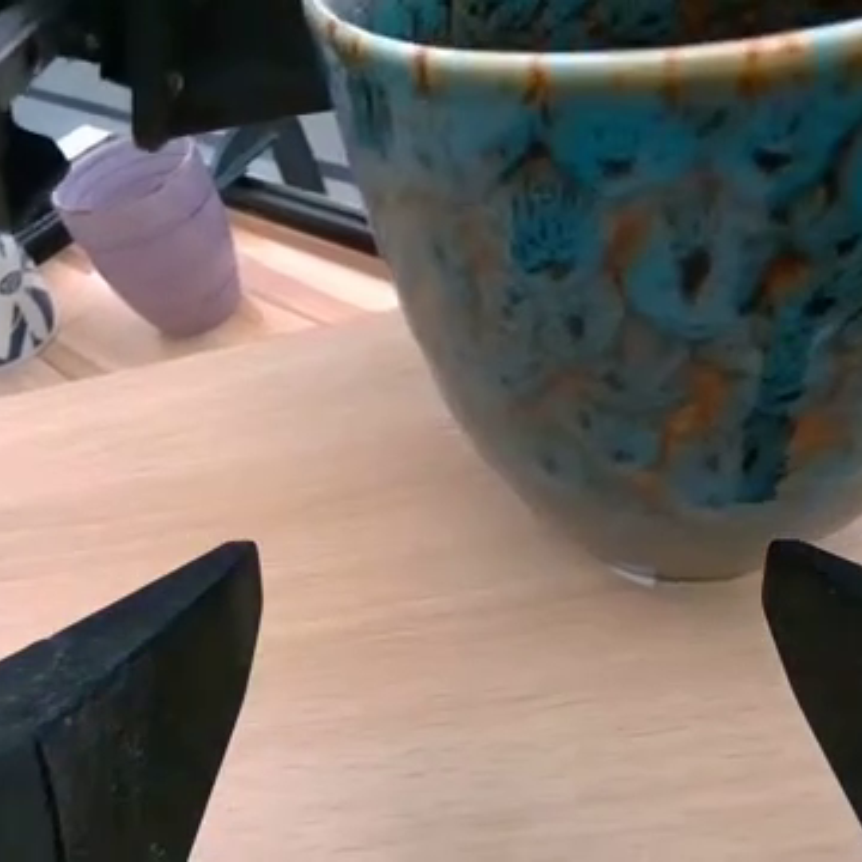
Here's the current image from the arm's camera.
Operator: Is there a lilac mug in view?
Robot: yes
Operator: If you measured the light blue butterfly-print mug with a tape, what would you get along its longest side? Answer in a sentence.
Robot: I don't see any light blue butterfly-print mug in this image.
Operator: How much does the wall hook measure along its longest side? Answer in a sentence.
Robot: I'd need a view that shows the wall hook, and this one doesn't.
